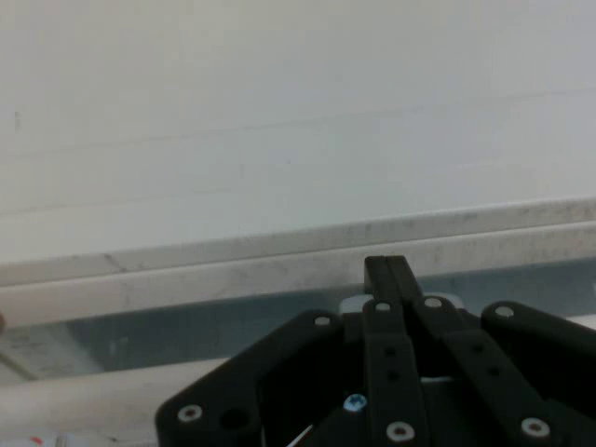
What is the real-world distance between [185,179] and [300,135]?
48 millimetres

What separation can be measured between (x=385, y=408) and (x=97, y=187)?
0.16 m

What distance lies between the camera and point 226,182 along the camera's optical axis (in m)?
0.21

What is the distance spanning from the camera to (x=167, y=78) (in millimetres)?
252

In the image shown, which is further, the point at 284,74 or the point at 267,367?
the point at 284,74

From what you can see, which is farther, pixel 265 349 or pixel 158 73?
pixel 158 73

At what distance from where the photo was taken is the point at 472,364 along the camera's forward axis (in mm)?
112

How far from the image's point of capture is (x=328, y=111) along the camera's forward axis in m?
0.23

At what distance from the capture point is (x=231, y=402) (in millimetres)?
109

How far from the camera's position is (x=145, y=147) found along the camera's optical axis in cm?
22.7

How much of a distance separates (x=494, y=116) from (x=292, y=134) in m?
0.08

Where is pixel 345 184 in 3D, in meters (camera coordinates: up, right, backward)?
(0.014, 0.018, -0.208)

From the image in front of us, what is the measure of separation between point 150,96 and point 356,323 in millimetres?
151

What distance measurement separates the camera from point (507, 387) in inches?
4.08

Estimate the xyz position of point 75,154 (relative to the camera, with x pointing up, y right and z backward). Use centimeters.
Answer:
(2.8, -9.0, -22.9)

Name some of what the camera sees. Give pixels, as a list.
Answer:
- oven door [280, 270]
- door glass [187, 326]
- handle bar [85, 401]

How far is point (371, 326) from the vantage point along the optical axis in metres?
0.14
